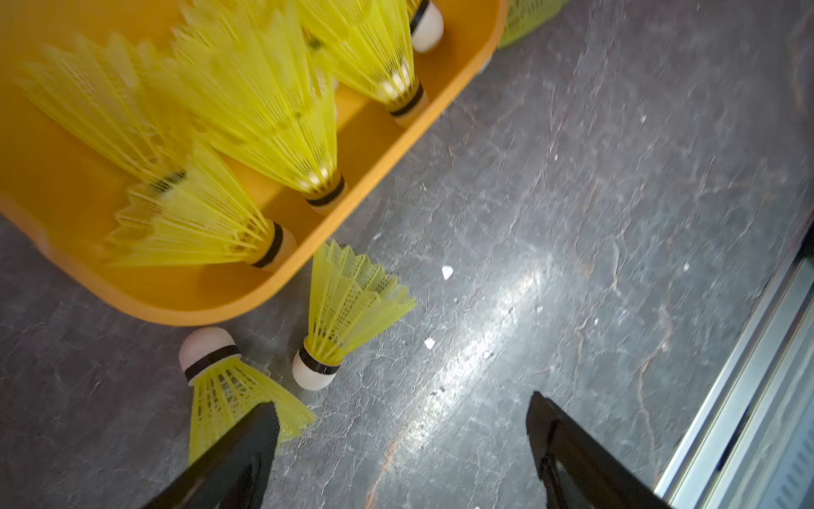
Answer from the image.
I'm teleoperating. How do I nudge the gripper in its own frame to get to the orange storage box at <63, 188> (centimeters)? left: 15.8, up: 5.3 and forward: 6.9
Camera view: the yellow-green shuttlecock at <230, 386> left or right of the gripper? left
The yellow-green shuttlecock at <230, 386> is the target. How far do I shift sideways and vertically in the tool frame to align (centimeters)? left: 9.0 and down: 3.8
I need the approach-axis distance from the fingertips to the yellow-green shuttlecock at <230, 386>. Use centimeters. 4.2
